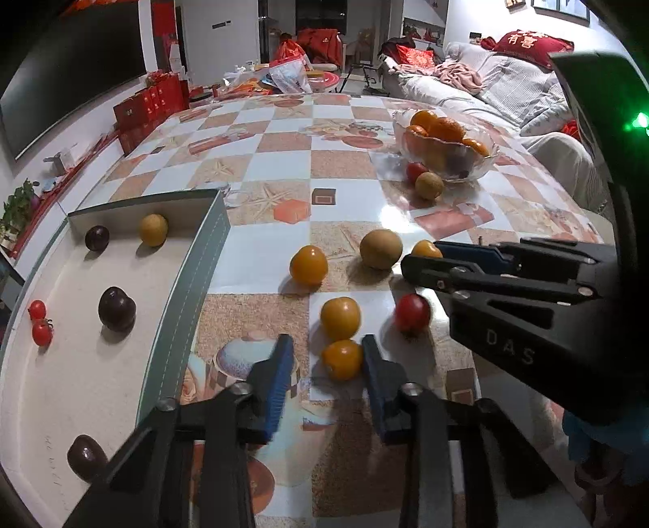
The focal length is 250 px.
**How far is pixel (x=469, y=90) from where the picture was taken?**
Around 48.2in.

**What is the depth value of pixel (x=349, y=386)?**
4.6in from the camera.

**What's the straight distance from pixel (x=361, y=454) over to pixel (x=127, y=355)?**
Estimated: 5.6in.

